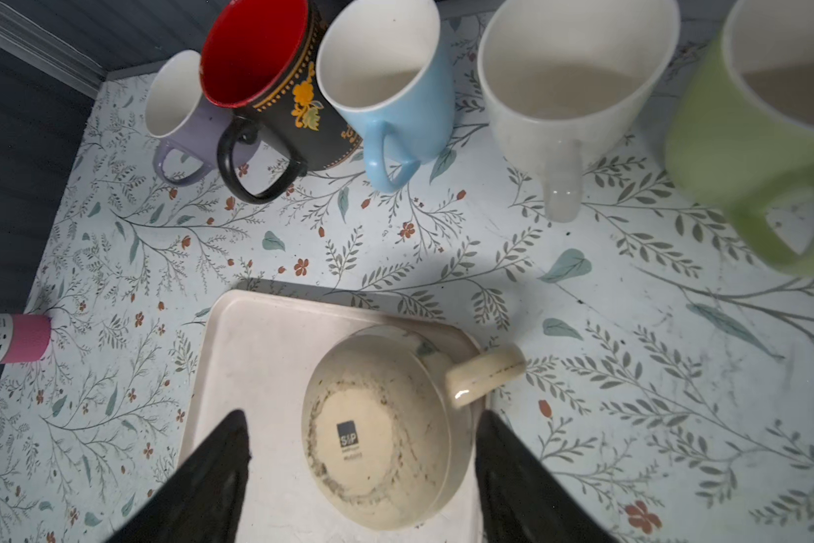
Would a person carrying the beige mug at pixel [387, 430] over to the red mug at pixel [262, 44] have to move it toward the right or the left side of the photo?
left
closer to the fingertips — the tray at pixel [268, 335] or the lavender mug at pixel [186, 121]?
tray
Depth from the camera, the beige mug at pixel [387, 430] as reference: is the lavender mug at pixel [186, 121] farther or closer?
farther
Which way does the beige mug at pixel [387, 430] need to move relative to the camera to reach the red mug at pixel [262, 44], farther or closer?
farther
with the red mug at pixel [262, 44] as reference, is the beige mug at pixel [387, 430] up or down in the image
down
